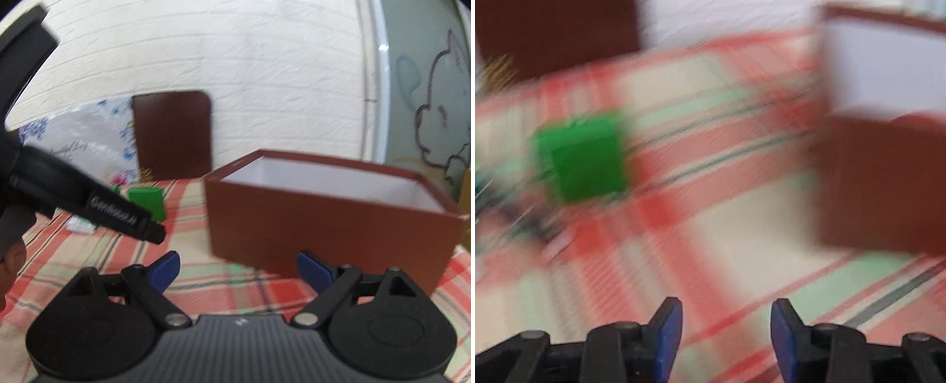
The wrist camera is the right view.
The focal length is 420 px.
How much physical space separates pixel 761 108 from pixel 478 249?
0.25 m

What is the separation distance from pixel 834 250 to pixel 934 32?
215mm

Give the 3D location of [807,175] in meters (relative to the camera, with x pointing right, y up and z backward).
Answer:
(0.071, 0.012, -0.301)

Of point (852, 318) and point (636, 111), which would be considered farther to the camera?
point (636, 111)

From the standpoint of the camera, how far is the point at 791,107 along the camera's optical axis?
36.3 centimetres

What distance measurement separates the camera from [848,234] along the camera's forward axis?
239 mm

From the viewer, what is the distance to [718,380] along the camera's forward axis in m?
0.19

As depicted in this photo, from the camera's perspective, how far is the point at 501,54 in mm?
391

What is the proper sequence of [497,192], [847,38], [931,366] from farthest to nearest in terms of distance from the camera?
[847,38], [497,192], [931,366]

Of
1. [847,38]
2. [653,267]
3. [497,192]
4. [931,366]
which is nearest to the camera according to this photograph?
[931,366]

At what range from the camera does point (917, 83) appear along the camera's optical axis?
1.101 feet

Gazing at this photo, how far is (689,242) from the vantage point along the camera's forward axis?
256 millimetres

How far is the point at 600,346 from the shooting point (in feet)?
0.29

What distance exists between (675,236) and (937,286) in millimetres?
165

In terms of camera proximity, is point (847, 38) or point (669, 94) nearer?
point (847, 38)

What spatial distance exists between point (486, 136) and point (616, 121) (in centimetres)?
16.8

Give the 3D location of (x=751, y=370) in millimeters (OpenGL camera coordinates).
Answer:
(20, -87, -193)

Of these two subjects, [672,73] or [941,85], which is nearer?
[941,85]

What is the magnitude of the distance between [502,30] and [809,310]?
38.9cm

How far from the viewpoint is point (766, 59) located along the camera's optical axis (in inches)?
16.80

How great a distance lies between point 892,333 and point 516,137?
323 mm

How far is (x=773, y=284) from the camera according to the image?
23.2 centimetres

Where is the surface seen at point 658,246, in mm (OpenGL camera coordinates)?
(-32, -33, -254)
